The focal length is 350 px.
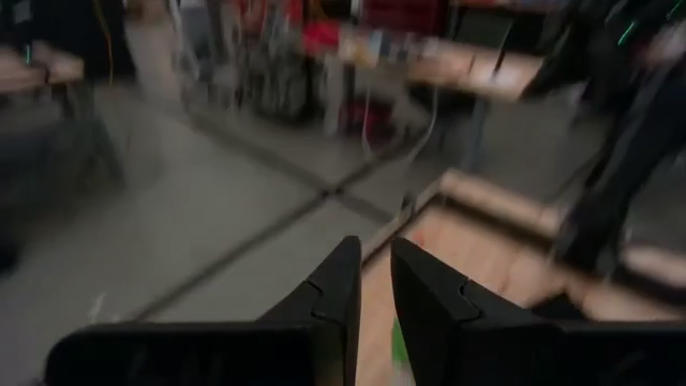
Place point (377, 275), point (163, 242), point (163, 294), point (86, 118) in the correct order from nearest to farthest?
1. point (377, 275)
2. point (163, 294)
3. point (163, 242)
4. point (86, 118)

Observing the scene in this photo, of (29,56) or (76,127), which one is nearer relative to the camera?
(29,56)

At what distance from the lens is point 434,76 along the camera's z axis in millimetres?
2082

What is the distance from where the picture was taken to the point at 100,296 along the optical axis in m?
1.72

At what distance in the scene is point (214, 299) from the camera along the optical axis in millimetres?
1722

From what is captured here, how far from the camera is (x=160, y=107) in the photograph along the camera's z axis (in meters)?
3.51

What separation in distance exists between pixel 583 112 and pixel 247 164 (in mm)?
3498

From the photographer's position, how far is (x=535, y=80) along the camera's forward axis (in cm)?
50.8

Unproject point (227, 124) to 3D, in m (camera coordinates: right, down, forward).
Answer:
(-1.108, -0.670, 3.261)

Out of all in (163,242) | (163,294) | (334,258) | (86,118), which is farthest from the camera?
(86,118)

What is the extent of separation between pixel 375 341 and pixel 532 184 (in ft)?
7.92

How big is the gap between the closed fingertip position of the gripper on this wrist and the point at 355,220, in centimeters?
210.0

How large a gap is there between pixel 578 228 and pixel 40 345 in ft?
6.79

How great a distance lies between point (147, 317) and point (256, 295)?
511 mm

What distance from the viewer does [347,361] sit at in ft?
0.22

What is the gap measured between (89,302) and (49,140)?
1804 mm

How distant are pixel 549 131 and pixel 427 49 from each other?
1666 millimetres

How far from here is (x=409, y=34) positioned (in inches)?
98.88

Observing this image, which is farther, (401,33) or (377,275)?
(401,33)

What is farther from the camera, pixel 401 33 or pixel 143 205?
pixel 401 33

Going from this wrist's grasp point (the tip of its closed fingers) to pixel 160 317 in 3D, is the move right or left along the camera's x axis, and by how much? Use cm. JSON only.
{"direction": "left", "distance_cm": 88.9}

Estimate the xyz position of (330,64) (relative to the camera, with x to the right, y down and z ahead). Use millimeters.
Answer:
(-133, -1171, 3094)

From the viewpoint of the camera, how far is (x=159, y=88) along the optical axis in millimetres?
3914

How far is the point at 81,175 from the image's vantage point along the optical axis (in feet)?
8.31

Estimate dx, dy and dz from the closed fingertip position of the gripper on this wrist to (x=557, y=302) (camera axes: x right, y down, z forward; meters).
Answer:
(0.405, 0.190, 0.563)

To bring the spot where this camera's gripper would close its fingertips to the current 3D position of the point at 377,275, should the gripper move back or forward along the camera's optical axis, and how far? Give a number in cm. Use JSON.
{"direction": "forward", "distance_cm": 62.9}

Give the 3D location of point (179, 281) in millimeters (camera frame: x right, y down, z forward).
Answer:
(-869, 447, 1809)
